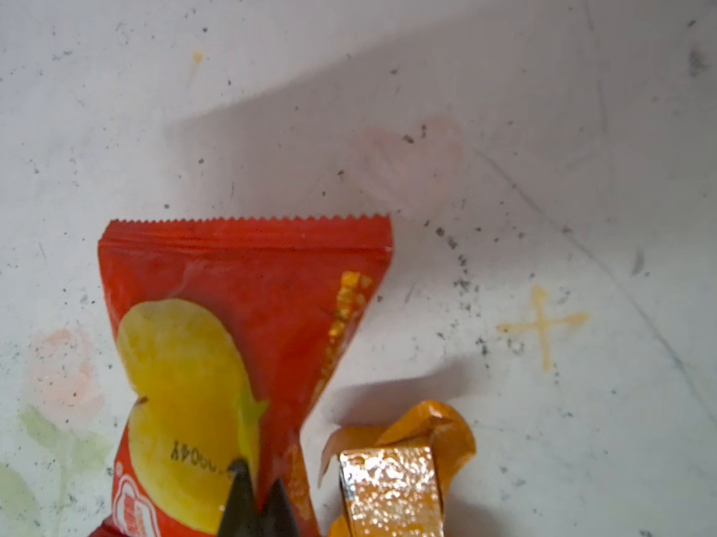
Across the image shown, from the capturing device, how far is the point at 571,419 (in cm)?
16.3

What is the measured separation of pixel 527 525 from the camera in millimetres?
170

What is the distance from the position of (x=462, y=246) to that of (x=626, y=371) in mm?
61

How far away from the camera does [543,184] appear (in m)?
0.151

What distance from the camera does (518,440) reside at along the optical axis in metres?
0.165

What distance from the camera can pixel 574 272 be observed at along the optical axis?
15.5 cm

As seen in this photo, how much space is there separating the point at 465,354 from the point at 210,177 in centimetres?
11.1

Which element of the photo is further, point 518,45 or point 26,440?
point 26,440

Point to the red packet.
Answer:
(239, 315)

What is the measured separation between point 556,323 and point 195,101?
14.6 centimetres

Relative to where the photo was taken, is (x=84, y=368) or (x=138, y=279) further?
(x=84, y=368)

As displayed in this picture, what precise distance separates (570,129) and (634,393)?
0.266 feet

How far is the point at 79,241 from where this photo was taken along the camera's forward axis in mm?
162

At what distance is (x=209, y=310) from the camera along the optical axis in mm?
94

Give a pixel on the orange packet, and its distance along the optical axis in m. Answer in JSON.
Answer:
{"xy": [403, 496], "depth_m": 0.152}

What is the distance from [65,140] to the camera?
0.155 m

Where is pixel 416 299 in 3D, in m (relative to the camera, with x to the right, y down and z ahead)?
(0.018, 0.010, 0.159)

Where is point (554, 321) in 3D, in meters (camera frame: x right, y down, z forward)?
(0.061, 0.016, 0.158)
